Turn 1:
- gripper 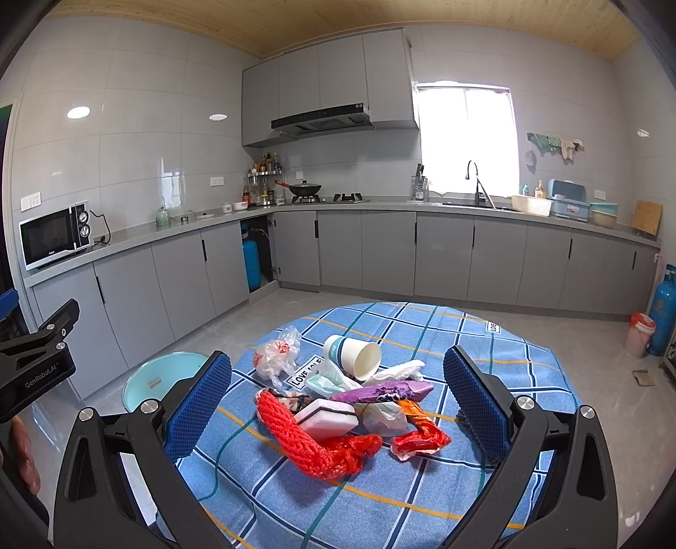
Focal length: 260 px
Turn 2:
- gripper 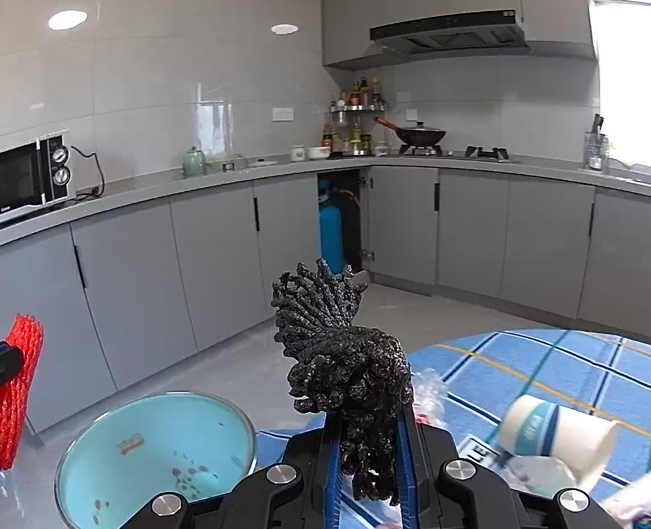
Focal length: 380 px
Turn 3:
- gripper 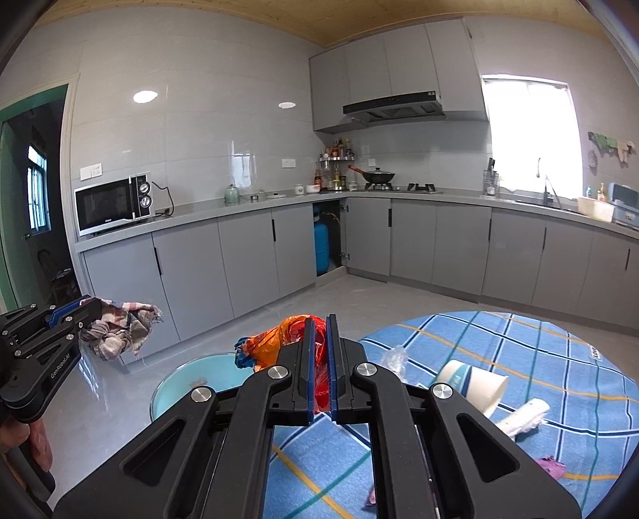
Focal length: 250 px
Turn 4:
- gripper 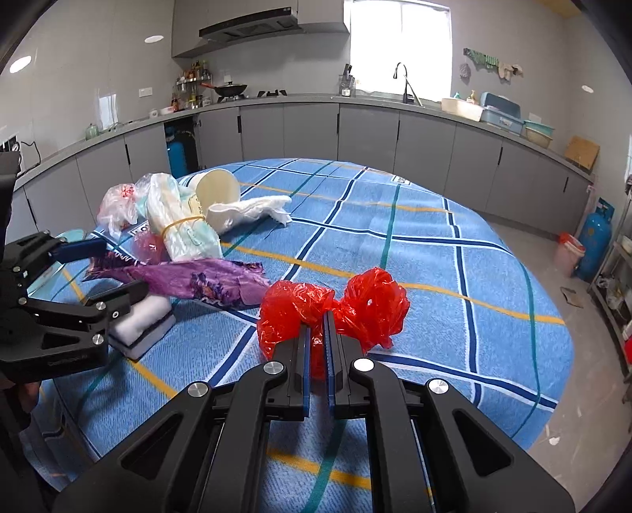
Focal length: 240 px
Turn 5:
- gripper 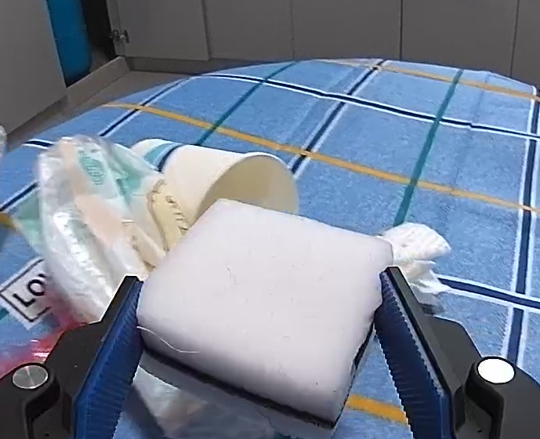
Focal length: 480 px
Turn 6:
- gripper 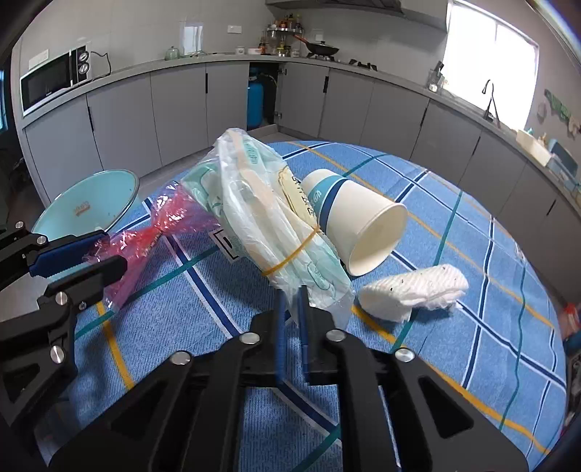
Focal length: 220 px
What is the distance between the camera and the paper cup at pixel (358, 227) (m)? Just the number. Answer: 0.15
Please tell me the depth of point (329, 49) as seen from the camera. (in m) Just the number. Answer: 1.47
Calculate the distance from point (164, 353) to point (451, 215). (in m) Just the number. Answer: 0.37
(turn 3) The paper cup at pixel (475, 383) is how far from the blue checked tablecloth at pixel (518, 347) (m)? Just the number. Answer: 0.20
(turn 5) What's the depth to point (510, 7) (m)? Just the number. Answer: 1.44
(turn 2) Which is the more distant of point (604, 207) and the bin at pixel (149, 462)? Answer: point (604, 207)
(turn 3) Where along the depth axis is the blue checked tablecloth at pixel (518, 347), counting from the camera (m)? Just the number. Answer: 0.32
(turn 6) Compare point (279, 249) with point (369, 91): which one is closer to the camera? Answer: point (279, 249)
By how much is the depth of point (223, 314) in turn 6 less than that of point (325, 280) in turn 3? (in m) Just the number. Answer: 2.06
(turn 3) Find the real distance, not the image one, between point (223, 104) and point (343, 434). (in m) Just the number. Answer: 2.26
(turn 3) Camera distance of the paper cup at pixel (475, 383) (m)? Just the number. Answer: 0.22
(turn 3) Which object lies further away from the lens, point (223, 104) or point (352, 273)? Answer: point (352, 273)
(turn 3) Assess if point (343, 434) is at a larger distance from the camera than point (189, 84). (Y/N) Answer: N
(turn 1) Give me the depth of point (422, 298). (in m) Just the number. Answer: 2.01
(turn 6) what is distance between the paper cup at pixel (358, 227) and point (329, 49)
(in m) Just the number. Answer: 2.18
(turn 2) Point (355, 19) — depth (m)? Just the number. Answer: 2.18
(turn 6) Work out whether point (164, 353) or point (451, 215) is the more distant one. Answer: point (451, 215)
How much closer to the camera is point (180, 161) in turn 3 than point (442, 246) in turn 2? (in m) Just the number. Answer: 0.43
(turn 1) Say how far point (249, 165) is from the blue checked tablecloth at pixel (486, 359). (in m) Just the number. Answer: 2.90
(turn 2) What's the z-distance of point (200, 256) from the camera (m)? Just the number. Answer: 1.46
